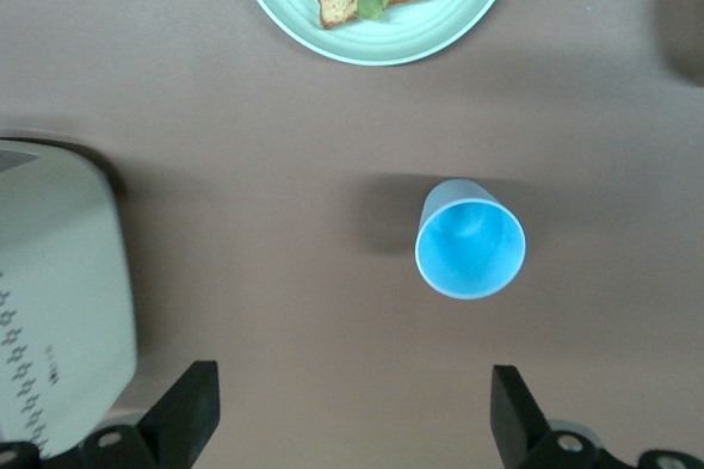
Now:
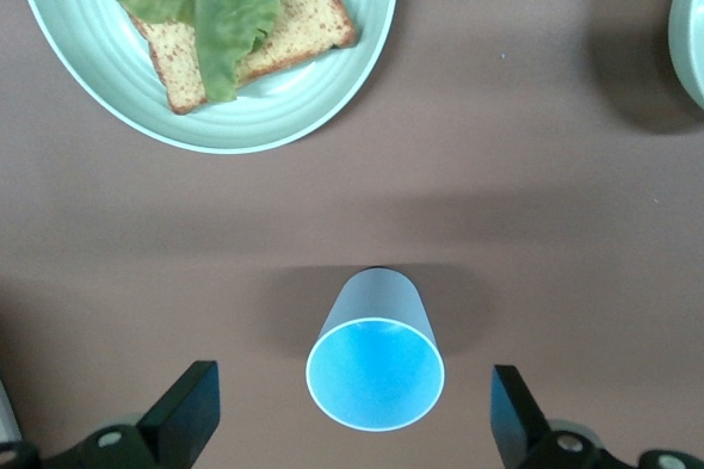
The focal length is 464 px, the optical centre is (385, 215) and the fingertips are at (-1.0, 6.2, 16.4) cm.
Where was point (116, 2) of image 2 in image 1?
out of view
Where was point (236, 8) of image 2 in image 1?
out of view
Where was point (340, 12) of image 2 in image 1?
out of view
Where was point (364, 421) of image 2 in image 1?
[450, 288]
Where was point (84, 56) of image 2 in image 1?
out of view
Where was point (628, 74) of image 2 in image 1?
[685, 34]
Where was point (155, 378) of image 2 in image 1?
[254, 266]
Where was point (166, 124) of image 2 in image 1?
[311, 36]
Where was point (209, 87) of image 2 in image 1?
[362, 5]
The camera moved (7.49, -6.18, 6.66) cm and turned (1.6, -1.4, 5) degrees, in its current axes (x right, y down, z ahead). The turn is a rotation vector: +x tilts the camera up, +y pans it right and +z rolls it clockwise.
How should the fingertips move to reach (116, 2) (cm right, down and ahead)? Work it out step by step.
Same point in image 1: out of view, so can't triangulate
Depth by eye: about 25.9 cm
Right of the camera: about -15.2 cm
Down from the camera: about -12.0 cm
Offset = (right, down, depth) - fingertips = (-15.2, -12.0, 25.9) - (-1.0, 6.2, 16.4) = (-14.2, -18.2, 9.5) cm
Between the fingers? no
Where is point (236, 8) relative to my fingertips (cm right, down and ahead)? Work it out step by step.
Same point in image 1: out of view, so can't triangulate
Depth by eye: about 23.0 cm
Right of the camera = (x - centre x) * depth / focal length = (236 - 385) * 23.0 / 464 = -7.4 cm
Down from the camera = (y - centre y) * depth / focal length = (8 - 215) * 23.0 / 464 = -10.3 cm
Offset = (right, down, depth) - fingertips = (-7.4, -10.3, 23.0) - (-1.0, 6.2, 16.4) = (-6.4, -16.5, 6.6) cm
Between the fingers? no
